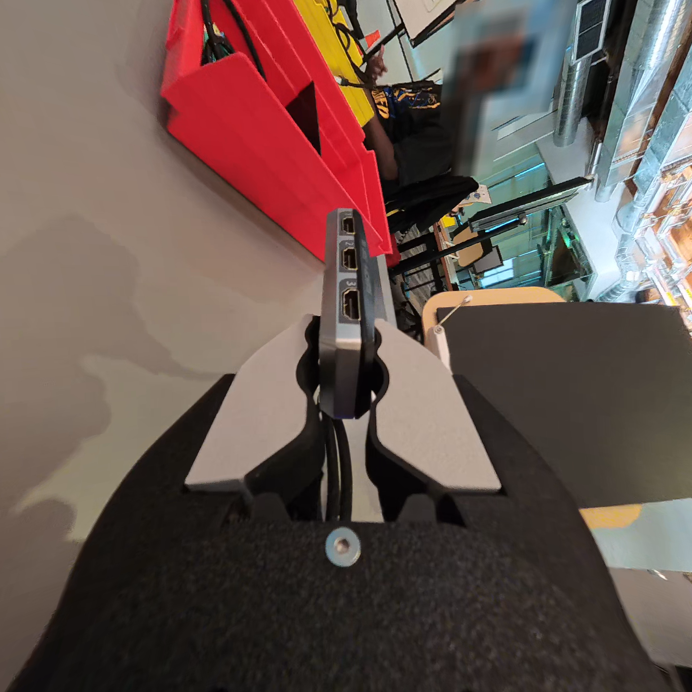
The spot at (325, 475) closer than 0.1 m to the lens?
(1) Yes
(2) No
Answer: 2
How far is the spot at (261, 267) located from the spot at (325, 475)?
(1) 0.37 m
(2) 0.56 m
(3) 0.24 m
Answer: 3
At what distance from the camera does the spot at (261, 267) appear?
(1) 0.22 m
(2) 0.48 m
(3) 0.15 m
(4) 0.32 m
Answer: 4
